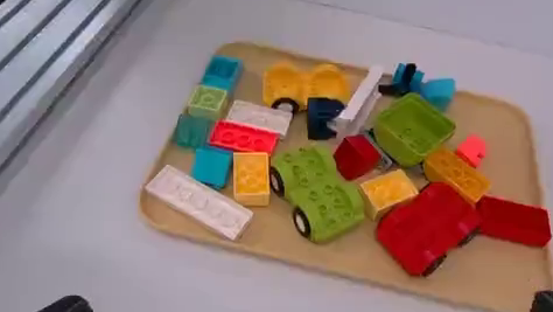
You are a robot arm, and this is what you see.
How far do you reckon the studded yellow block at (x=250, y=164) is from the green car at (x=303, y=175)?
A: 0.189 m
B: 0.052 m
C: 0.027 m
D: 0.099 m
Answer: B
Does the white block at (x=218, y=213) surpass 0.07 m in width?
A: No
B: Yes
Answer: A
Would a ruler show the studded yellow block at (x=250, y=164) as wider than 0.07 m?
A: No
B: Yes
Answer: A
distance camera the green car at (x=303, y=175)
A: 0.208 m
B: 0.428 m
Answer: B
